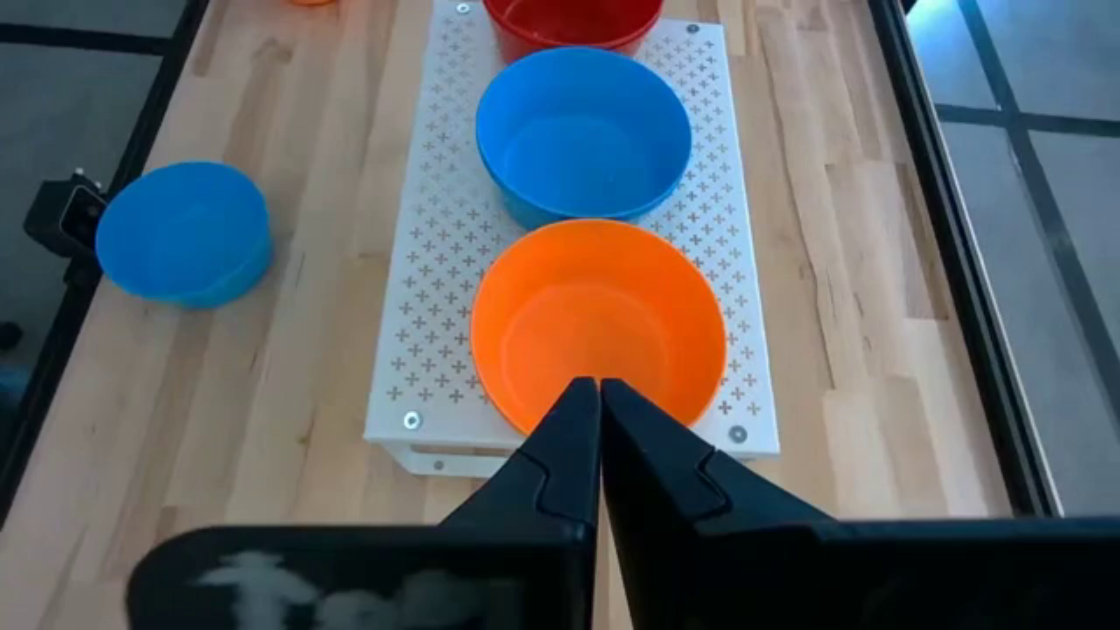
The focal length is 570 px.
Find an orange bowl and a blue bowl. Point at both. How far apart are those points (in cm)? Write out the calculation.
Orange bowl: pixel (597, 307), depth ≈ 29.5 cm
Blue bowl: pixel (184, 244), depth ≈ 45.9 cm
Difference across the image ≈ 32.8 cm
Depth difference = 45.9 − 29.5 = 16.4 cm
Straight-line distance = √(difference across the image² + depth difference²) = √(32.8² + 16.4²) = 36.7 cm
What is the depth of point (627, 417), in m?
0.087
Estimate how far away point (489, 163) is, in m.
0.295
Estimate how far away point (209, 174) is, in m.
0.447
